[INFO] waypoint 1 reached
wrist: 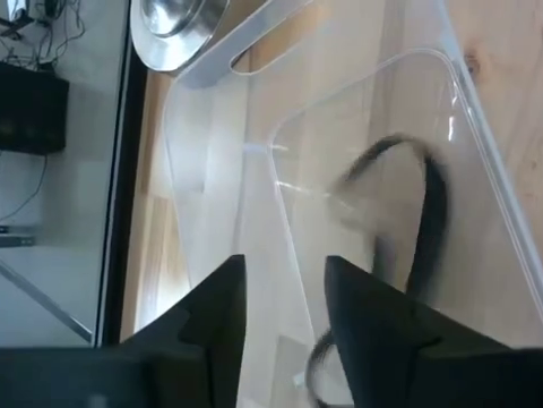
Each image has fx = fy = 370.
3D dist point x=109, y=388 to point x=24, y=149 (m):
2.62
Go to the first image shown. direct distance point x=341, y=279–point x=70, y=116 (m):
2.58
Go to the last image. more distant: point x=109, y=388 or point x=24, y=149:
point x=24, y=149
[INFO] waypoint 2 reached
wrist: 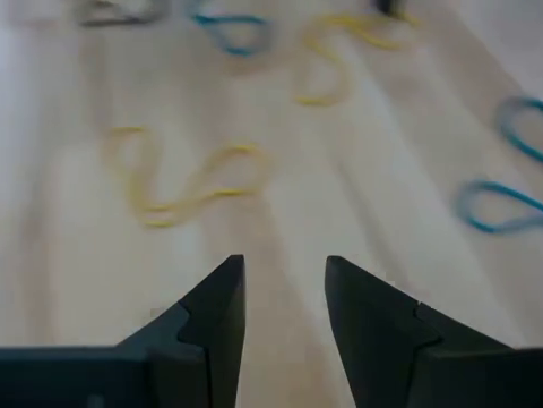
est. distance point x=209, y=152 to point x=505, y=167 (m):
0.17
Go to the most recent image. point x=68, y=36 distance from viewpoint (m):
0.30
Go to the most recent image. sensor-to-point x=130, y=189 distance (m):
0.23
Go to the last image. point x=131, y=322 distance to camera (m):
0.19
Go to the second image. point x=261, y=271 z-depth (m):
0.20
